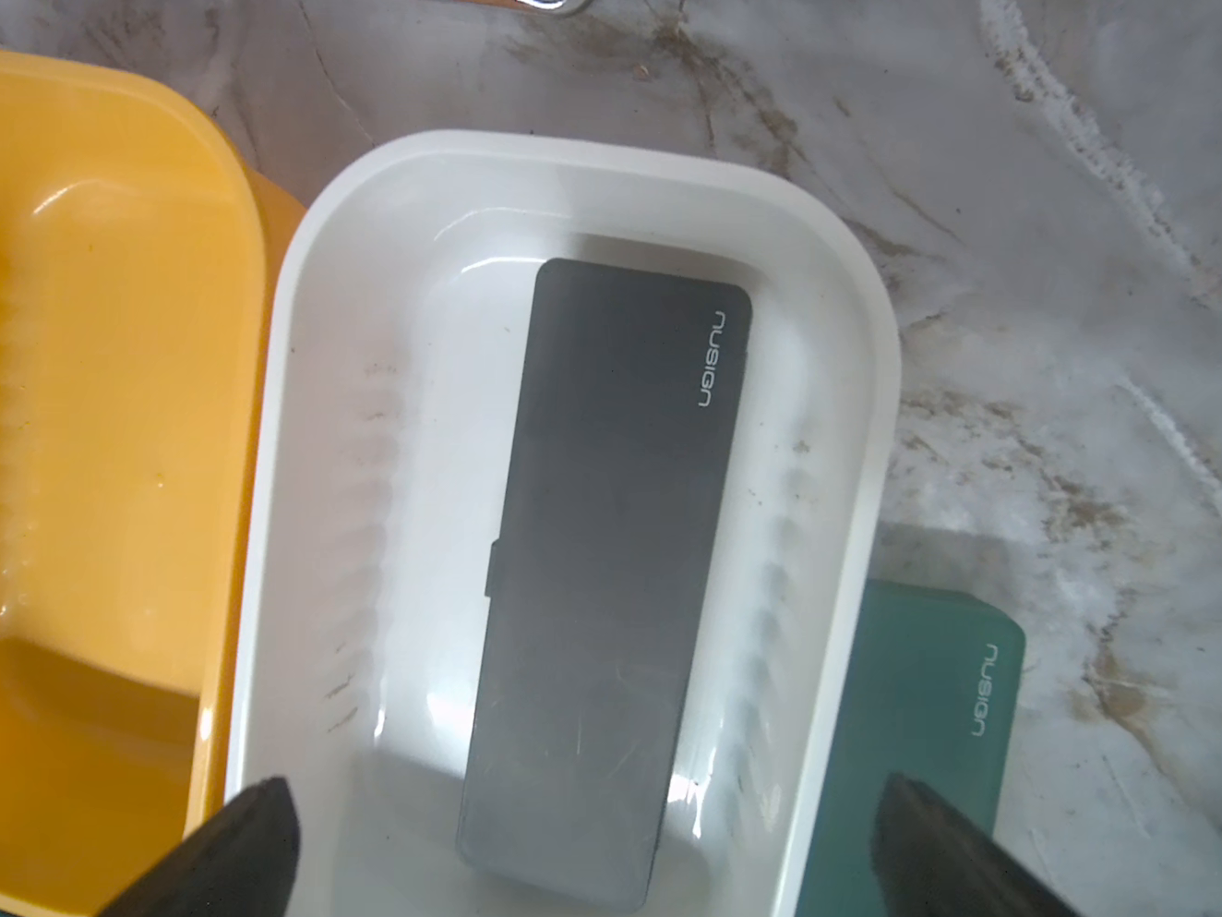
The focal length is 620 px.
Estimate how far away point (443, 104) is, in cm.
22.4
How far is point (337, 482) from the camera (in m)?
0.204
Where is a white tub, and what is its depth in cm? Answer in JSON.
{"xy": [865, 294], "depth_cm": 14.5}
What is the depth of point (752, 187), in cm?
14.9
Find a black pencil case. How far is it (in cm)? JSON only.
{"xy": [596, 562], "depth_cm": 20.0}
